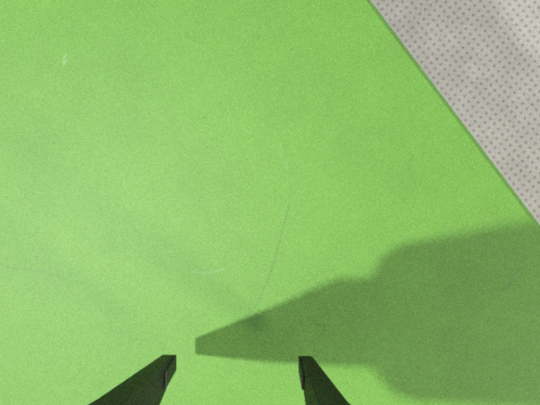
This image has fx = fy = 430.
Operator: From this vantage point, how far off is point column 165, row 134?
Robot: 0.154 metres.
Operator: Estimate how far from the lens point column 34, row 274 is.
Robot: 0.159 metres.
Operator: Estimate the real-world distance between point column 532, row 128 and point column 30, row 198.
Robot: 1.128 metres.
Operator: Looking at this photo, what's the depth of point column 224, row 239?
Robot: 0.153 metres.
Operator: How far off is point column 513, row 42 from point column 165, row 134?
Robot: 1.114 metres.
